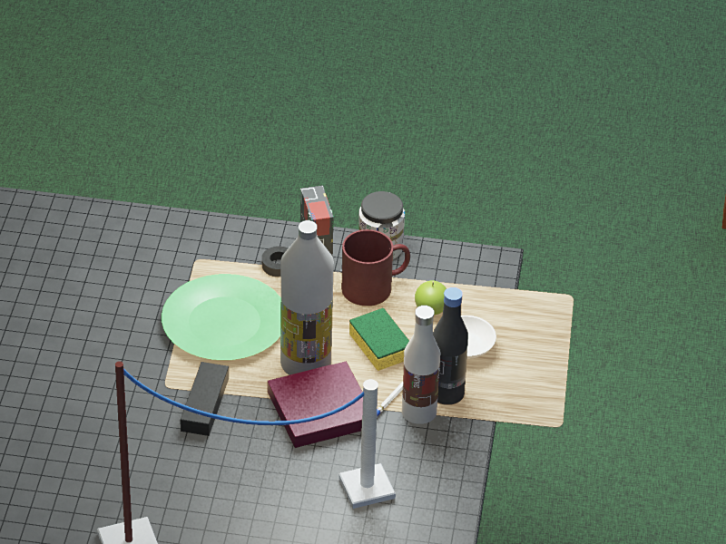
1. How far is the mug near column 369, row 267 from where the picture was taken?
4.56 m
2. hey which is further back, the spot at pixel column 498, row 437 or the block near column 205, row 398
The spot at pixel column 498, row 437
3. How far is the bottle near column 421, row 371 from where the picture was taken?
4.33 m
